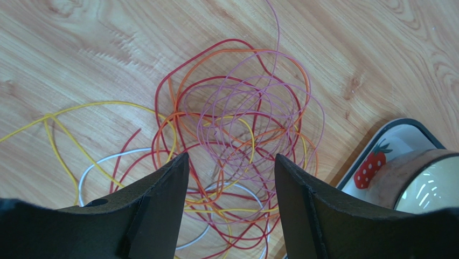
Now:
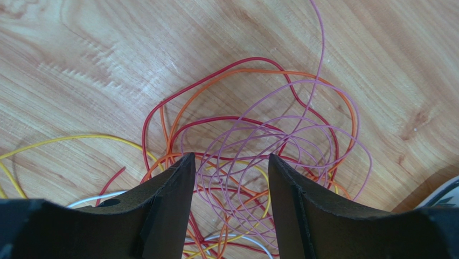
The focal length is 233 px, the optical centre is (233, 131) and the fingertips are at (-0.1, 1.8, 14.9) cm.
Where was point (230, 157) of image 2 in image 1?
[221, 115]
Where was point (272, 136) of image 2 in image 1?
[250, 99]
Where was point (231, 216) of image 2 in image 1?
[225, 163]
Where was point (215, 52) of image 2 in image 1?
[206, 38]
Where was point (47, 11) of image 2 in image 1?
[88, 12]
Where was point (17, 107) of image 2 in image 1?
[60, 83]
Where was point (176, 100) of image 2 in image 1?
[178, 73]
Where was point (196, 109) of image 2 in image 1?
[193, 80]
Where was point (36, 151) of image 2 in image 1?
[71, 118]
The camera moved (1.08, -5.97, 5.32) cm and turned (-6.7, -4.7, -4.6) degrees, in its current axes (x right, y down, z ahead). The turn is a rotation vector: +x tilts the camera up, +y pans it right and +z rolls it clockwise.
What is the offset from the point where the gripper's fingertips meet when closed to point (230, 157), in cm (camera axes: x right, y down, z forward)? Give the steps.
Match in image 1: (221, 115)
Lens distortion: small
Corrected for the turn = (221, 115) rotated by (6.7, 4.7, 4.6) degrees = (243, 87)
Disparity in y = 87 - 157 = -70 px
Pixels from centre = 87 - 131 = -44 px
Depth = (focal length * move down - pixels from centre * move ahead) / disparity = (233 * (-5.97) - (-44) * 5.32) / (-70) = (-1391.01 - (-234.08)) / (-70) = -1156.93 / (-70) = 16.5 cm
Right of the camera = (x - centre x) * depth / focal length = (230 - 233) * 16.5 / 233 = -0.2 cm
Down from the camera = (y - centre y) * depth / focal length = (157 - 131) * 16.5 / 233 = 1.8 cm
Offset = (right, down, depth) - fingertips = (-0.2, 1.8, 16.5) - (-0.1, 1.8, 14.9) = (-0.1, 0.0, 1.6) cm
Between the fingers? maybe
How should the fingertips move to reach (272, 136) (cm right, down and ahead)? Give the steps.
Match in image 1: (250, 99)
Lens distortion: small
Corrected for the turn = (250, 99) rotated by (6.7, 4.7, 4.6) degrees = (274, 73)
Disparity in y = 73 - 136 = -63 px
Pixels from centre = 73 - 131 = -58 px
Depth = (focal length * move down - pixels from centre * move ahead) / disparity = (233 * (-5.97) - (-58) * 5.32) / (-63) = (-1391.01 - (-308.56)) / (-63) = -1082.45 / (-63) = 17.2 cm
Right of the camera = (x - centre x) * depth / focal length = (272 - 233) * 17.2 / 233 = 2.9 cm
Down from the camera = (y - centre y) * depth / focal length = (136 - 131) * 17.2 / 233 = 0.4 cm
Offset = (right, down, depth) - fingertips = (2.9, 0.4, 17.2) - (-0.1, 1.8, 14.9) = (3.0, -1.4, 2.3) cm
Between the fingers? no
